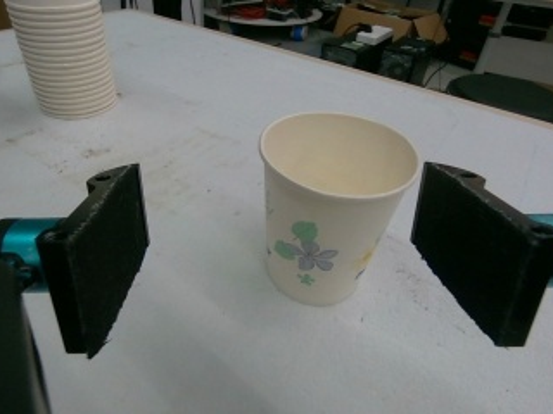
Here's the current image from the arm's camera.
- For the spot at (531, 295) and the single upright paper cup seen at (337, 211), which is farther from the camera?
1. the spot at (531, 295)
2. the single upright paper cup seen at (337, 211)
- 2. the single upright paper cup seen at (337, 211)
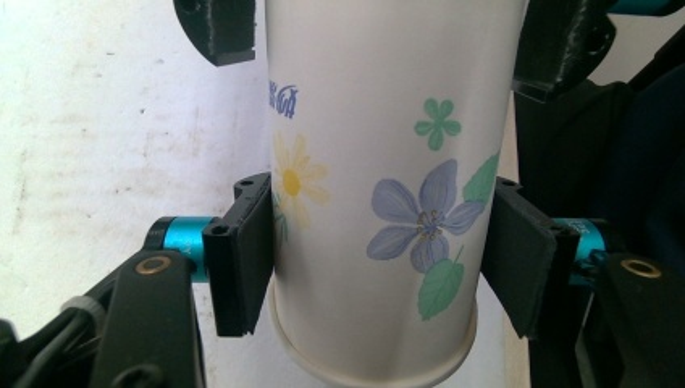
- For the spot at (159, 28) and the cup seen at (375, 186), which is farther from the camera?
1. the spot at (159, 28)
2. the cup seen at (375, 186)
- 1. the spot at (159, 28)
